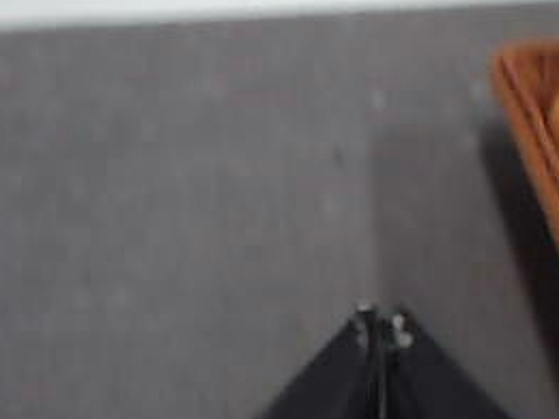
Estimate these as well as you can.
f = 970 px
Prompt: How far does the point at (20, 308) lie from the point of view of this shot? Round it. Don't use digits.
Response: Seventeen inches

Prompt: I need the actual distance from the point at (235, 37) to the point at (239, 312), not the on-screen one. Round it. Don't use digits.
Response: Fourteen inches

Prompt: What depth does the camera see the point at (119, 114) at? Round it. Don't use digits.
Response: Twenty-four inches

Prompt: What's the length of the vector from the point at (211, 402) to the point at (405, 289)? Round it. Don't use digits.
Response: Four inches

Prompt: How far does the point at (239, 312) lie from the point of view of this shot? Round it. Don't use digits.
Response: Sixteen inches

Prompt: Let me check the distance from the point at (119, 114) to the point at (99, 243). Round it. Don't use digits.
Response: Six inches

